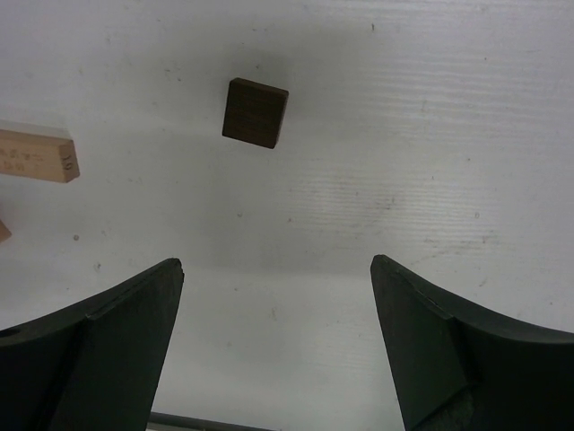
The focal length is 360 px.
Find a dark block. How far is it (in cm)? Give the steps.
Pixel: (256, 112)
Edge pixels: (246, 142), (260, 83)
Size in pixels = √((260 - 246)² + (142 - 83)²) = 61 px
Physical size ≈ 3.1 cm
Distance = focal length × physical size / size in pixels = 360 × 3.1 / 61 = 18.3 cm
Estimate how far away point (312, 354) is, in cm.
28.6
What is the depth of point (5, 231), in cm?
26.2
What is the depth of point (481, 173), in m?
0.197
